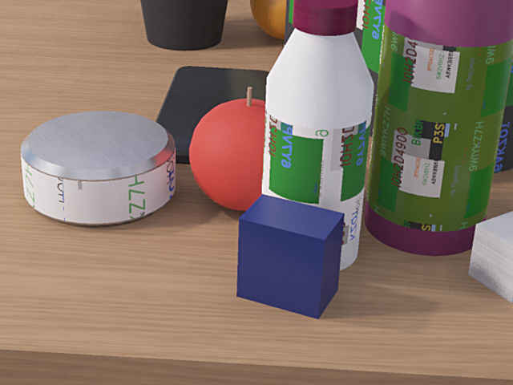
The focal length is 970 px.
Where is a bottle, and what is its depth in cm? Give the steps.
Location: (320, 116)
Edge pixels: (264, 129), (368, 136)
Size in pixels = √((368 - 264)² + (136 - 129)²) = 104 px
True size ≈ 5.0 cm
Depth = focal length × true size / size in pixels = 970 × 5.0 / 104 = 46.6 cm
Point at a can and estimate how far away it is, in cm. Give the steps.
Location: (98, 168)
Edge pixels: (22, 169), (175, 169)
Size in pixels = 175 - 22 = 153 px
True size ≈ 8.2 cm
Depth = focal length × true size / size in pixels = 970 × 8.2 / 153 = 52.0 cm
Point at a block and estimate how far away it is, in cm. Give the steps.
Location: (289, 255)
Edge pixels: (275, 307), (300, 203)
Size in pixels = √((300 - 275)² + (307 - 203)²) = 107 px
True size ≈ 5.1 cm
Depth = focal length × true size / size in pixels = 970 × 5.1 / 107 = 46.2 cm
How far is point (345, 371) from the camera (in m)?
0.428
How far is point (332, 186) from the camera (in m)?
0.468
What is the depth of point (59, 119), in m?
0.563
